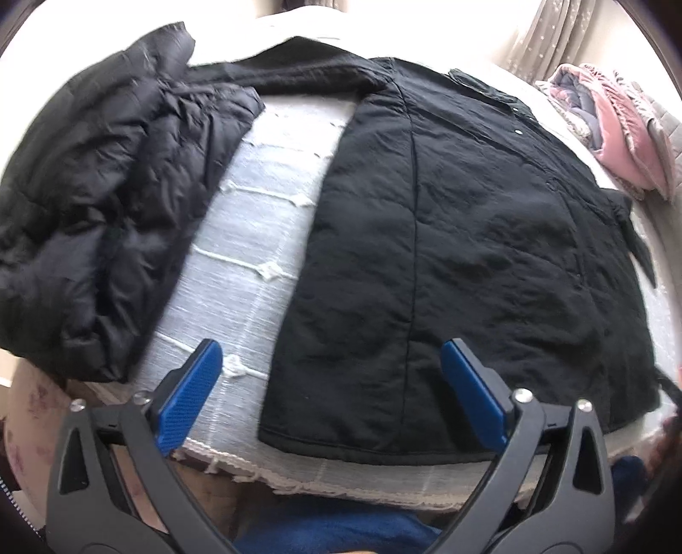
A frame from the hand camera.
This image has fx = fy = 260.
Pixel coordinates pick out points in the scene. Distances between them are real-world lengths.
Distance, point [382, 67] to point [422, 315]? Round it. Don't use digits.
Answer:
sixteen inches
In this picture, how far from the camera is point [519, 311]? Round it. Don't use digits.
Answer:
seven inches
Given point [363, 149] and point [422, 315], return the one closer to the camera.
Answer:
point [422, 315]
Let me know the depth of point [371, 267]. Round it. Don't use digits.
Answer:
seven inches
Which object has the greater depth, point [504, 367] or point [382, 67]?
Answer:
point [382, 67]
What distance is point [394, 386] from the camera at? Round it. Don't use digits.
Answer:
six inches
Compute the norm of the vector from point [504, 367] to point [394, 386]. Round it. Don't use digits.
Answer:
three inches
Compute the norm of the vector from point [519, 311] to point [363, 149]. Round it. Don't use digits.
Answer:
eight inches
